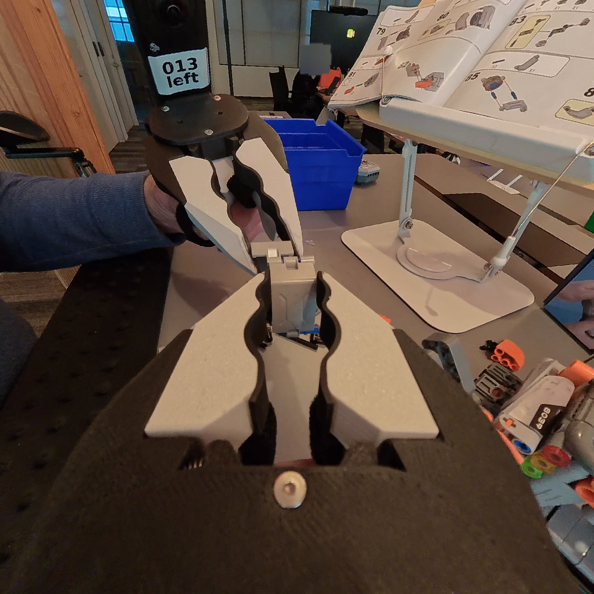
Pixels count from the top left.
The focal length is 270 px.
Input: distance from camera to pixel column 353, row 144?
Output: about 46.2 cm
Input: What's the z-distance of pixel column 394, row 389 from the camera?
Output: about 7.3 cm
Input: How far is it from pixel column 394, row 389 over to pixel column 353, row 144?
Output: about 48.4 cm
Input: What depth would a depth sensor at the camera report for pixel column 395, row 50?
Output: about 33.0 cm
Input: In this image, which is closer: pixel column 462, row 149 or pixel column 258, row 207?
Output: pixel column 258, row 207
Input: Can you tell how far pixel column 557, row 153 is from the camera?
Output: about 20.4 cm
